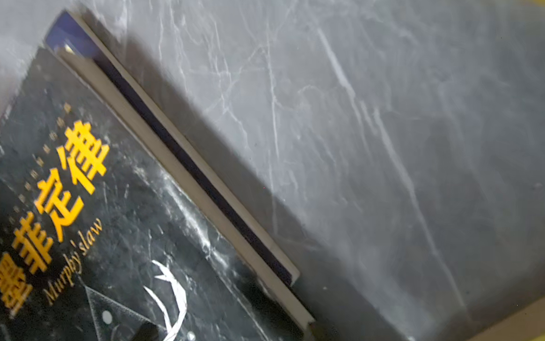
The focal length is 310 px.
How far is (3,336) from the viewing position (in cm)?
12.2

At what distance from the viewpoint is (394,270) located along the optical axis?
137 millimetres

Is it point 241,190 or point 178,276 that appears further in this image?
point 241,190

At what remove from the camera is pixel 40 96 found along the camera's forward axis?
5.56 inches

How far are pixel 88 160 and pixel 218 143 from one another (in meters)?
0.062

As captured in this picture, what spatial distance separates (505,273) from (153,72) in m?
0.174

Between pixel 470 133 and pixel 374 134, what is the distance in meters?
0.033

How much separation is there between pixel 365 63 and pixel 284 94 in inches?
1.39

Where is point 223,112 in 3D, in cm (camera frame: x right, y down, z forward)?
(-2.5, -2.7, 15.3)

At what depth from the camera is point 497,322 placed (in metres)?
0.129

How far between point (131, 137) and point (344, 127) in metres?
0.092

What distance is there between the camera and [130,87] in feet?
0.520

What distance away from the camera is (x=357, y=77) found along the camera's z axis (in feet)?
0.452

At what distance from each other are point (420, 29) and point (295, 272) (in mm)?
107

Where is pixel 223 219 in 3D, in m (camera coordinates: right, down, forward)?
(-0.022, 0.020, 0.134)

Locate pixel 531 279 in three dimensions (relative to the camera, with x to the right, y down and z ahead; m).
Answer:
(0.090, 0.036, 0.126)

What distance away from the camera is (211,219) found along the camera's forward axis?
0.411ft

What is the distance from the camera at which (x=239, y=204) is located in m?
0.150

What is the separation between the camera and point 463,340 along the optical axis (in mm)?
132
